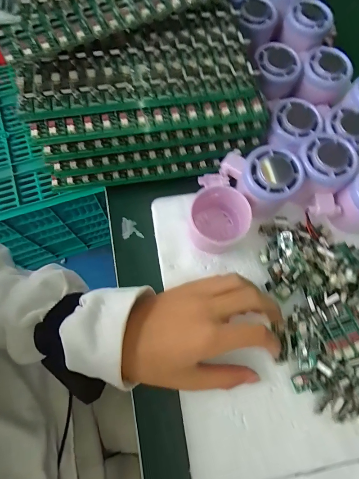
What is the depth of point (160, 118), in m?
0.26
